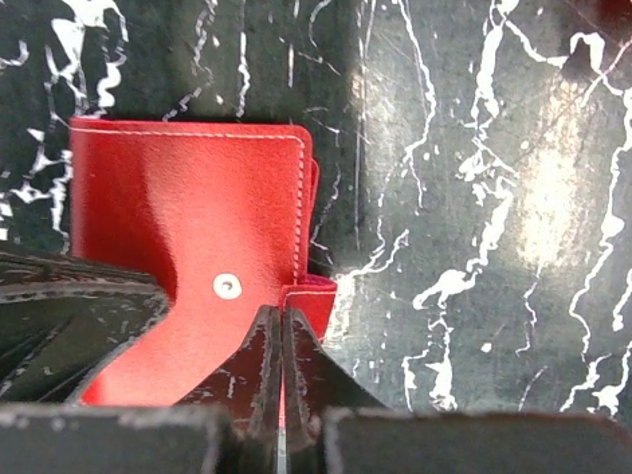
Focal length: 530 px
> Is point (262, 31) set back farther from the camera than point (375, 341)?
No
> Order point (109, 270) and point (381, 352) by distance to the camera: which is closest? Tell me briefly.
Point (109, 270).
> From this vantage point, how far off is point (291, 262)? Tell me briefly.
16.6 centimeters.
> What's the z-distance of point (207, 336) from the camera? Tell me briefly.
Somewhere near 17.4 centimeters.
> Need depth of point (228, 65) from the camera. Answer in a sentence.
Its depth is about 16.5 centimeters.
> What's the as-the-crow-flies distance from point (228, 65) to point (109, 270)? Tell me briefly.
Roughly 7.3 centimeters.
